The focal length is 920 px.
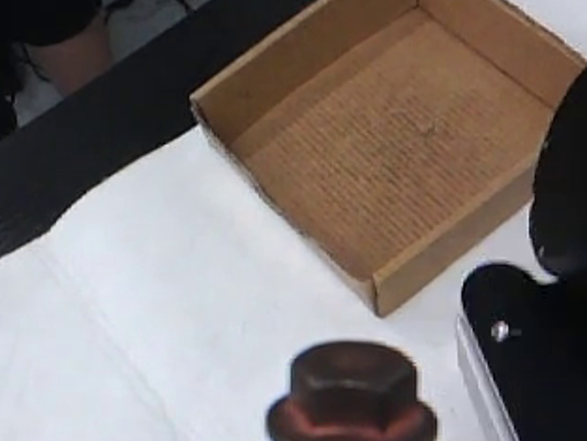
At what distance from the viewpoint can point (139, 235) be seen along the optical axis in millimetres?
497

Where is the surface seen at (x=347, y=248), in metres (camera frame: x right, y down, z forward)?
(0.028, 0.014, 0.468)

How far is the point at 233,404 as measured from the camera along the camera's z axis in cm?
43.6

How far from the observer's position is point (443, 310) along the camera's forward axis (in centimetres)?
44.2

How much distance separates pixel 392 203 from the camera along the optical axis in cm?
47.7

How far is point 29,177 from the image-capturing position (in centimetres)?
53.8

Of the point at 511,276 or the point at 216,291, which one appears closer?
the point at 511,276

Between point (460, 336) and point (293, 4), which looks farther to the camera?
point (293, 4)

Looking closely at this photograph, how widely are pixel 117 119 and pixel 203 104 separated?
0.079m

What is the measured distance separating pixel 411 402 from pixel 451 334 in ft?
1.096

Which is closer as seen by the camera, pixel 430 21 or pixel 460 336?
pixel 460 336

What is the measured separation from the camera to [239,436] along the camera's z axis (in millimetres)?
427

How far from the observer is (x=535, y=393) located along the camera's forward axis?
0.246 metres

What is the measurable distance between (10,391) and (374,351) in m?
0.387

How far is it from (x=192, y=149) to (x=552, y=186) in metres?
0.306

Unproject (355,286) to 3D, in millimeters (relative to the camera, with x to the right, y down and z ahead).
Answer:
(30, 32, 442)

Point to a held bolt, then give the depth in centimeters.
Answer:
(351, 408), 10.4 centimeters

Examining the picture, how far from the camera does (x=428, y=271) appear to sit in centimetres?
44.0
